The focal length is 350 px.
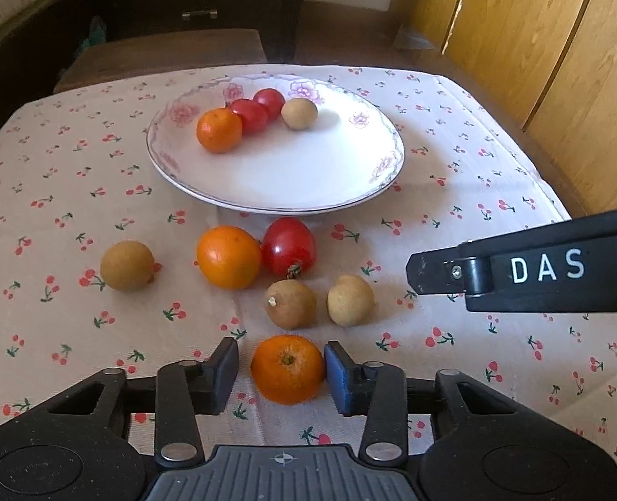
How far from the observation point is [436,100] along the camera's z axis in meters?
0.376

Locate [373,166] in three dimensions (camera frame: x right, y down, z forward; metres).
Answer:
(0.048, -0.062, 0.248)

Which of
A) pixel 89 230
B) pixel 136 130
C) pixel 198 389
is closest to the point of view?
pixel 198 389

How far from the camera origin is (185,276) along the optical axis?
0.190m

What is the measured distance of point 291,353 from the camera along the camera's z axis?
150 millimetres

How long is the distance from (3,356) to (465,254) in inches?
8.95

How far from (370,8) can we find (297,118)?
4.207 feet

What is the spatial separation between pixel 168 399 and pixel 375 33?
60.24 inches

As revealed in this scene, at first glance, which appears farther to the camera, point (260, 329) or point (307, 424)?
point (260, 329)

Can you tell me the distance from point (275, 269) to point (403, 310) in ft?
0.262

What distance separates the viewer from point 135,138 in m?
0.267

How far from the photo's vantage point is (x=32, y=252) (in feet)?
0.581

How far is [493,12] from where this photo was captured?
0.672 metres

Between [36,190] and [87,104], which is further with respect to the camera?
[87,104]

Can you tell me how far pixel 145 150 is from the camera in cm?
25.7

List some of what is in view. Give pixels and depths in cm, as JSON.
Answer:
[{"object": "small orange", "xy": [288, 369], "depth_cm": 14.5}, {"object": "white flowered plate", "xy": [331, 178], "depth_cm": 25.1}, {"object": "brown longan", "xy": [298, 114], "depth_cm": 26.9}, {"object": "red tomato", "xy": [288, 246], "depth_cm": 18.4}]

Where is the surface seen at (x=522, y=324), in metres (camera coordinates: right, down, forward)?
(0.149, 0.049, 0.203)

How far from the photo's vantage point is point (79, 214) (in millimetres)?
204
